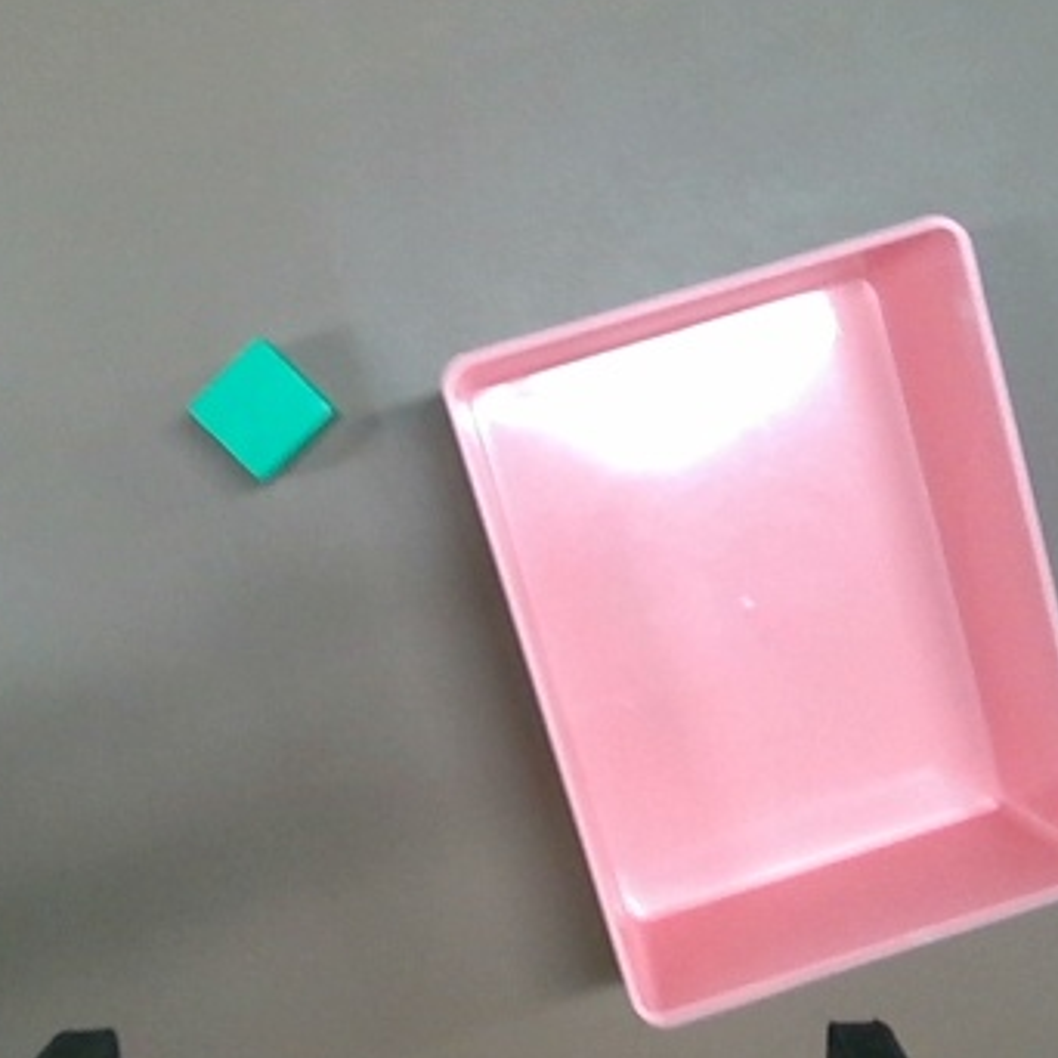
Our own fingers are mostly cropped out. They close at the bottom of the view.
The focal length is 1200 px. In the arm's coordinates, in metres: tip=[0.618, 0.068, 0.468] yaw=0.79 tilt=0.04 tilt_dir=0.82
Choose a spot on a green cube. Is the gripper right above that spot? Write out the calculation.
Green cube: pixel (261, 406)
Where the gripper would land: (487, 617)
Gap right in the picture ≈ -0.103 m
Gap up in the picture ≈ 0.107 m
Picture right, in the arm's axes = (cos(yaw), sin(yaw)) = (cos(0.79), sin(0.79)) = (0.704, 0.710)
Picture up, in the arm's axes = (-sin(yaw), cos(yaw)) = (-0.710, 0.704)
Move = gap right · picture right + gap up · picture up = -0.103 · (0.704, 0.710) + 0.107 · (-0.710, 0.704) = (-0.148, 0.002) m
New position = tip + move = (0.618, 0.068) + (-0.148, 0.002) = (0.470, 0.070) m
Distance to move = √((-0.148)² + 0.002²) = 0.148 m
Lined up (within 0.02 m)? 0.148 ≥ 0.02, so no
